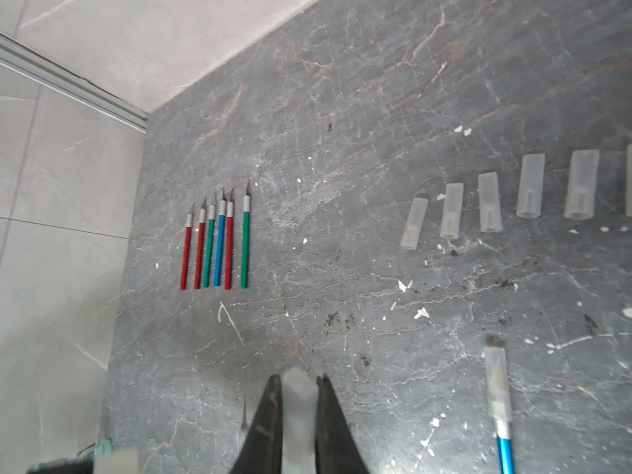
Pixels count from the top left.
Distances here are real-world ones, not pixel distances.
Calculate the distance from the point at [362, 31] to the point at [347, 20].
3.1 cm
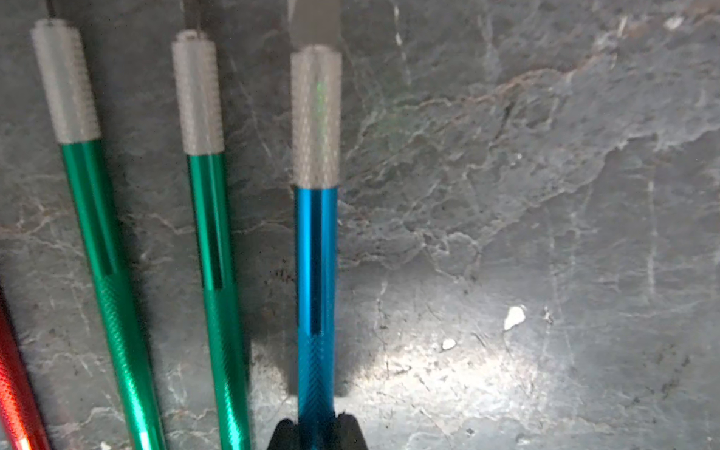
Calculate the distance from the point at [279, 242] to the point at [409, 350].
4.1 cm
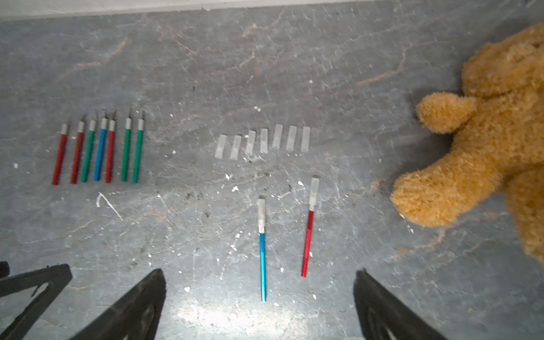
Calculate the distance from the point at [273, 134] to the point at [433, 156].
26.3 cm
